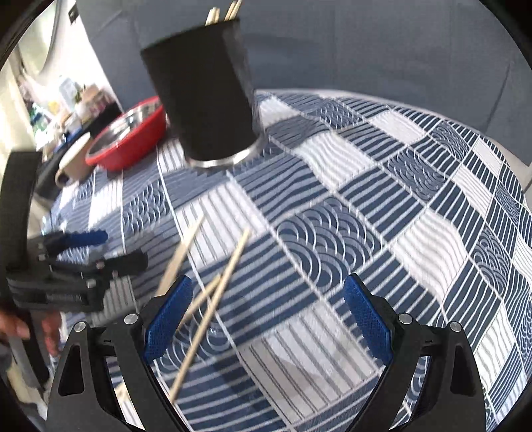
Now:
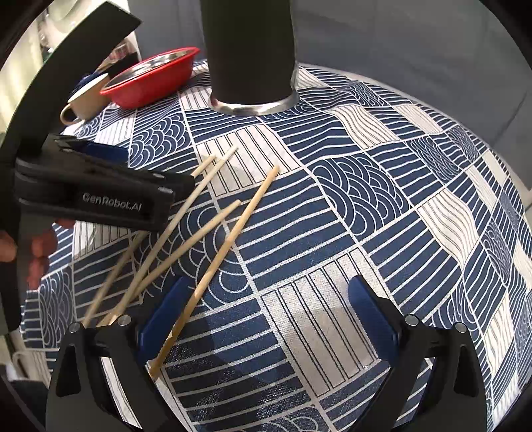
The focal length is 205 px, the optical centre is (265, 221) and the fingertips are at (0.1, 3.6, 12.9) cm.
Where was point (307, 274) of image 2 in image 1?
[275, 332]
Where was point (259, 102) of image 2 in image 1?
[228, 154]
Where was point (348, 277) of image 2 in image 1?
[312, 331]
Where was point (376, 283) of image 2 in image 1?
[340, 332]
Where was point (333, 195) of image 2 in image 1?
[298, 253]
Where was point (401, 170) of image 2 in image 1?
[375, 204]
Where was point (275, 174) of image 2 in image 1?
[245, 241]
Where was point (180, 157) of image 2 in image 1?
[164, 228]
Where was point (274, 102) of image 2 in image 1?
[242, 150]
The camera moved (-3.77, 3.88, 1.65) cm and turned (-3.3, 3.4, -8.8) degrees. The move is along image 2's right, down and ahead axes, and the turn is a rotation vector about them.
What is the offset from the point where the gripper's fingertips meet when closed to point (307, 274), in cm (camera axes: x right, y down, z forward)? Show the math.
Same point in image 1: (275, 332)
Lens distortion: large, but it mostly cancels out here
Corrected for the turn = (275, 332) rotated by (3.3, -3.4, 8.8) degrees = (247, 317)
Parallax in x = 247 - 307 = -60 px
Pixels from centre = 247 - 265 = -18 px
Depth = (focal length * move right - pixels from centre * move ahead) / parallax = (205 * (-3.77) - (-18) * 1.65) / (-60) = (-772.85 - (-29.7)) / (-60) = -743.15 / (-60) = 12.4 cm
Right of the camera ~ 2.6 cm
Down from the camera ~ 3.4 cm
From the fingertips = (right, down, depth) - fingertips = (2.6, 3.4, 12.4) - (0.1, 3.6, 12.9) = (2.5, -0.2, -0.5) cm
Between the fingers? maybe
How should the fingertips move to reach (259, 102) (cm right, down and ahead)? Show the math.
Same point in image 1: (228, 154)
Lens distortion: too large to triangulate
Depth ~ 19.9 cm
Right of the camera ~ -0.6 cm
Down from the camera ~ -13.1 cm
From the fingertips = (right, down, depth) - fingertips = (-0.6, -13.1, 19.9) - (0.1, 3.6, 12.9) = (-0.7, -16.7, 7.0) cm
Between the fingers? no
